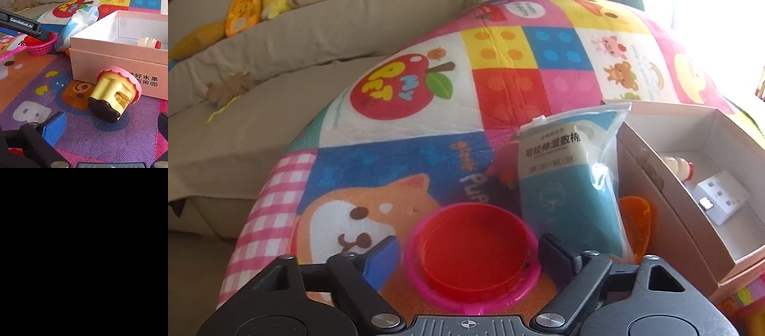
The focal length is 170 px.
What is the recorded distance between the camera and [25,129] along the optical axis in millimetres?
92

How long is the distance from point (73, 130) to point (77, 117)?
0.020 meters

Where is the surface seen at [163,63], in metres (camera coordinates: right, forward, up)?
(0.090, 0.184, 0.022)

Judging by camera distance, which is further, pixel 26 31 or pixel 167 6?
pixel 167 6

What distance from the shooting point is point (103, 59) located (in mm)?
219

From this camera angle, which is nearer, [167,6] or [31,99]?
[31,99]

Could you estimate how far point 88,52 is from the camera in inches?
8.90

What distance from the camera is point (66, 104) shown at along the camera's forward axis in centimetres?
22.5

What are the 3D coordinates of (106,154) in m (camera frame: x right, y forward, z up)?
(0.020, 0.159, -0.068)

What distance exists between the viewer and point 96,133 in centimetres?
18.3

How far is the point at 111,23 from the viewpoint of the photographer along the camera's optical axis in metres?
0.344

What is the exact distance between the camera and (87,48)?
0.225 meters

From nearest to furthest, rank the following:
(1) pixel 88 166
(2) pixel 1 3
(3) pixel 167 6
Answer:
(1) pixel 88 166 < (3) pixel 167 6 < (2) pixel 1 3

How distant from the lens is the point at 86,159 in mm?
157

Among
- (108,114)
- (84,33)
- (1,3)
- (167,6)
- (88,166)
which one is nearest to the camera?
(88,166)

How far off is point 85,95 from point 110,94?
2.84 inches

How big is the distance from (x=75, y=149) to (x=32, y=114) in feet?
0.258

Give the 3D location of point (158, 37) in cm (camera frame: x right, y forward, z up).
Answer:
(16.0, 34.5, 10.2)

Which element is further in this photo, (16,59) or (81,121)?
(16,59)

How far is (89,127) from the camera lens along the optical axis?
190 millimetres

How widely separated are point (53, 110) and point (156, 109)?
12.9 cm

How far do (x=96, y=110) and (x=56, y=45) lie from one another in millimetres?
199

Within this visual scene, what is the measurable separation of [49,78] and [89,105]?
118 mm
